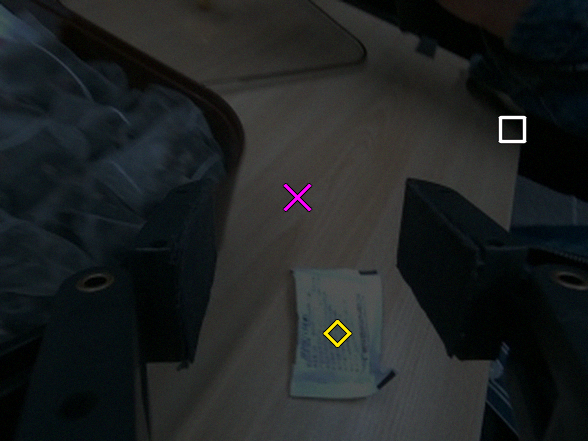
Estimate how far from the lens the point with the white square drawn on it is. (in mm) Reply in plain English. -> From the lens, the point with the white square drawn on it is about 371 mm away.
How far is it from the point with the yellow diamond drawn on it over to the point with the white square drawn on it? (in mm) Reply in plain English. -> Between the point with the yellow diamond drawn on it and the point with the white square drawn on it, the distance is 289 mm.
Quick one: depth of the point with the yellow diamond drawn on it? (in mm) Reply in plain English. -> The distance between the camera and the point with the yellow diamond drawn on it comes out to 192 mm.
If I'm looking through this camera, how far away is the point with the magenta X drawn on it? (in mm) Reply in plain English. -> Seen from the camera, the point with the magenta X drawn on it lies at a depth of 245 mm.
